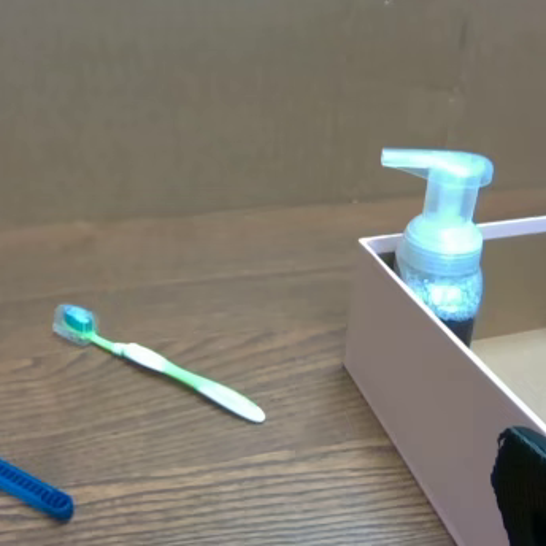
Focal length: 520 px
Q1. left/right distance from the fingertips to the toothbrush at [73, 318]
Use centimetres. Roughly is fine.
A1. left 13 centimetres

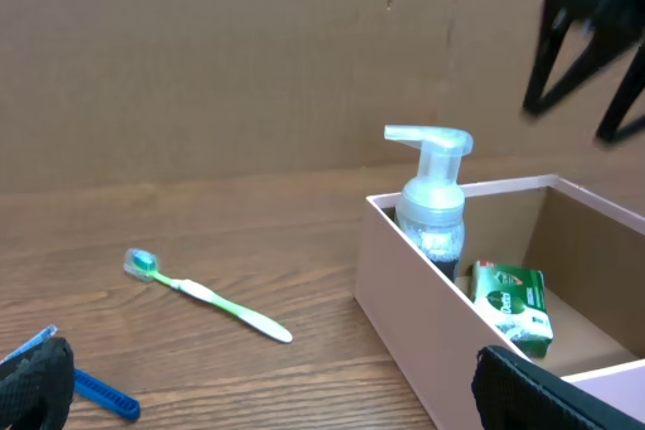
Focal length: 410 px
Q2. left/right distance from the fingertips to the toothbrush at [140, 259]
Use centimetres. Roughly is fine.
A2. left 13 centimetres

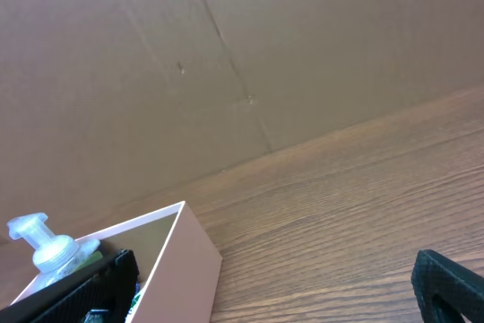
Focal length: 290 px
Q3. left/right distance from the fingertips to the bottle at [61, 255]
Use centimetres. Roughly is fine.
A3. left 24 centimetres

